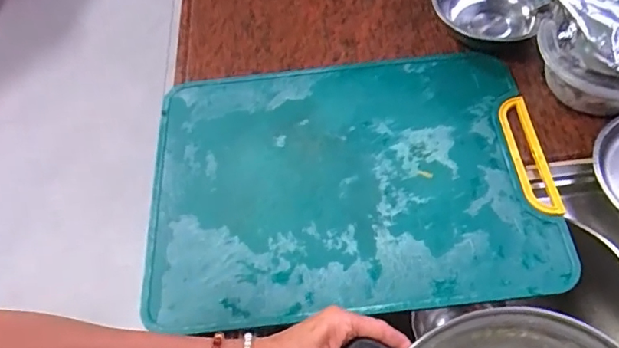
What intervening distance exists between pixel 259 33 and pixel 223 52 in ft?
0.171

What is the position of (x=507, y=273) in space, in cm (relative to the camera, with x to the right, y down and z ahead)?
(18.0, 9.0, 44.9)

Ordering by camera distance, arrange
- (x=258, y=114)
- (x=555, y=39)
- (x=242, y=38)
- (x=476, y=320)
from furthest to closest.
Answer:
(x=242, y=38) → (x=258, y=114) → (x=555, y=39) → (x=476, y=320)

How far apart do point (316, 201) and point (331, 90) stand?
144 millimetres

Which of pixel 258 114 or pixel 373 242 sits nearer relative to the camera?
pixel 373 242

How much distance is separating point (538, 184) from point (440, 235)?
0.127 metres

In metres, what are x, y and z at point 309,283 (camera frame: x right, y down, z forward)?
(0.001, 0.100, 0.464)

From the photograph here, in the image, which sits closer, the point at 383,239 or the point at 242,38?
the point at 383,239

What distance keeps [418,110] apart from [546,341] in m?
0.266

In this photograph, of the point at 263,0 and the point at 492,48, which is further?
the point at 263,0

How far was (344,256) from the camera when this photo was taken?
1.557 ft

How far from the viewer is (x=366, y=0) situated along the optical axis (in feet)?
2.173

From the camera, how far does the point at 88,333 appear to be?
36.3cm

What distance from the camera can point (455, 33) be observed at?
613 mm

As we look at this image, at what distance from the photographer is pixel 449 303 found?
0.439 meters

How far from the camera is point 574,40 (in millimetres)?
484

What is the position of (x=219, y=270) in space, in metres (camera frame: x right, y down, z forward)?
(-0.084, 0.090, 0.484)

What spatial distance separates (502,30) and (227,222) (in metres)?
0.412

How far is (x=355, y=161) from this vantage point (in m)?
0.529

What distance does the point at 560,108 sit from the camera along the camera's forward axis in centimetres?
53.5

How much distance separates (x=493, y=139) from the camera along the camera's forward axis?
0.526 meters

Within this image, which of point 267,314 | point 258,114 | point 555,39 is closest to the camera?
point 267,314

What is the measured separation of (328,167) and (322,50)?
0.593ft
